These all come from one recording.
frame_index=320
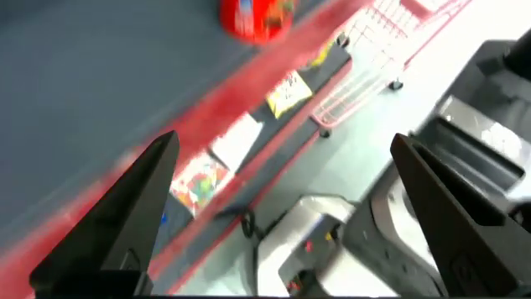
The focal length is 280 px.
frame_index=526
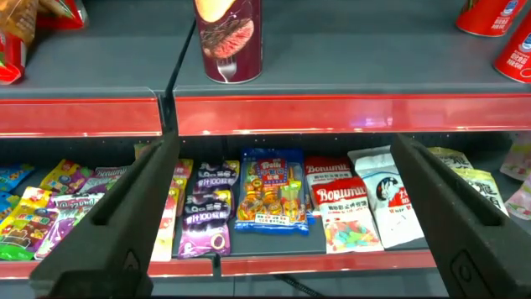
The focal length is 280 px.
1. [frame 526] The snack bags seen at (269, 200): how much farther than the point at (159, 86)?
The snack bags seen at (269, 200) is 341 mm farther back.
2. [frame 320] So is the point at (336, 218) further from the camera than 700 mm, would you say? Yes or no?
yes
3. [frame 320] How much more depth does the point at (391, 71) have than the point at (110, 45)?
1175 mm behind.
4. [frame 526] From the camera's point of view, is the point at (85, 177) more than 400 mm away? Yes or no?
yes
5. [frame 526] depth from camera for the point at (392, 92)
Estimated at 285 mm.
